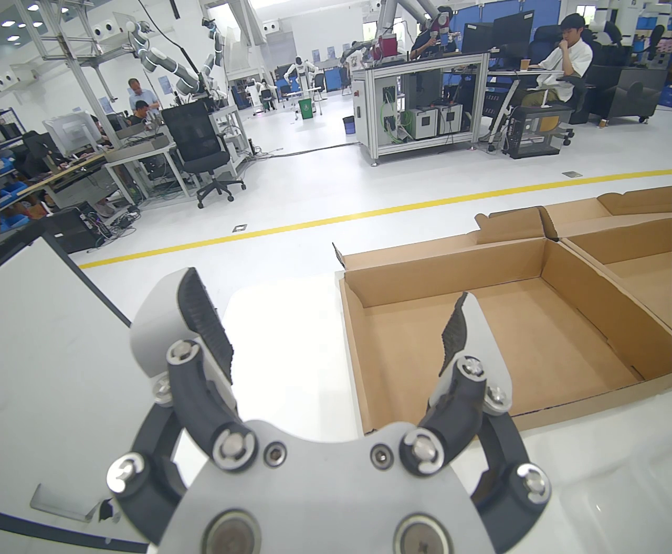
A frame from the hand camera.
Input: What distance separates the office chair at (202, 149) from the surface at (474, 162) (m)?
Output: Straight line: 2.90m.
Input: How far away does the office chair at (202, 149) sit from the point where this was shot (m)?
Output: Roughly 2.73m.
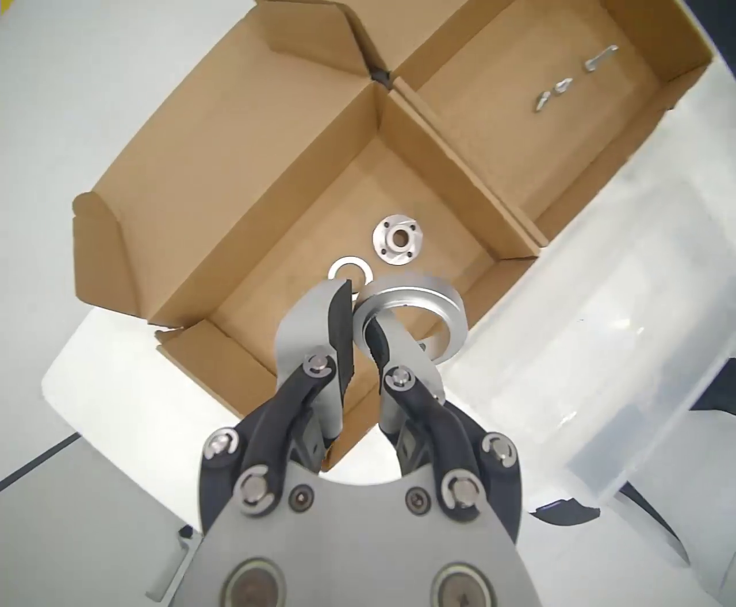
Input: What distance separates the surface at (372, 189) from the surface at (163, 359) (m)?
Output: Straight line: 0.33m.
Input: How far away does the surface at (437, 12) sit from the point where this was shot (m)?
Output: Roughly 0.23m.
